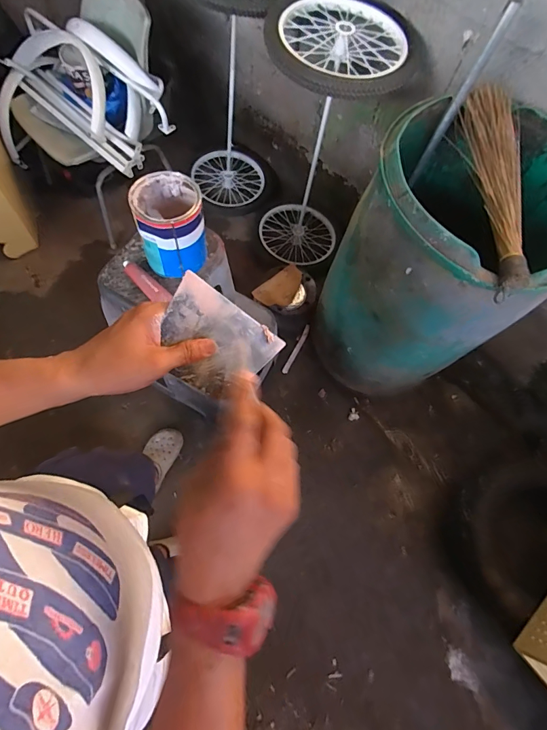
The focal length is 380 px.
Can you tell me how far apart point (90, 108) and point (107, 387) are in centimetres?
152.0

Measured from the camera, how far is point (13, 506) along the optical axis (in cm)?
32.9

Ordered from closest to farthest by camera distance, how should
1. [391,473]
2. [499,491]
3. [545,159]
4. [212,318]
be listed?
[212,318] → [545,159] → [499,491] → [391,473]

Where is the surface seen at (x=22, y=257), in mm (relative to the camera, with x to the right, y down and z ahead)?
(-1092, -469, 1644)

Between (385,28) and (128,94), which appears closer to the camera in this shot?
(385,28)

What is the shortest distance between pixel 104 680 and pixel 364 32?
1.491 meters

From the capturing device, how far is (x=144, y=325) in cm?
36.4

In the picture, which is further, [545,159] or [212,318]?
[545,159]

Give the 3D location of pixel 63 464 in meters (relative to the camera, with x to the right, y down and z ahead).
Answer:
(-0.362, 0.171, 0.663)

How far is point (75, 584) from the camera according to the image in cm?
32.5

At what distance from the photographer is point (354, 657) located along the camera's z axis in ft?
4.203

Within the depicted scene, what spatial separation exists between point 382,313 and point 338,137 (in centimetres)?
95.4

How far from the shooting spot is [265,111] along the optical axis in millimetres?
1737

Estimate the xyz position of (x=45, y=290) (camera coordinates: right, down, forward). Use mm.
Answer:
(-985, -322, 1636)

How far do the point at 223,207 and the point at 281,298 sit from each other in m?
0.610

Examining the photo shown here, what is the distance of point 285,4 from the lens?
1.050m

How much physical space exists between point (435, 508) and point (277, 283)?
105.6 cm

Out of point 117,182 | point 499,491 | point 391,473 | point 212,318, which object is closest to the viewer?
point 212,318

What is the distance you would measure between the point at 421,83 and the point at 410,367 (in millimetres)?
908

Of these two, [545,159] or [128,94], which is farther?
[128,94]

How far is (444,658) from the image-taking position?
129.7 centimetres

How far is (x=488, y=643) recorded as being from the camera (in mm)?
1265

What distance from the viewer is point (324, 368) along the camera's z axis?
162.9 centimetres
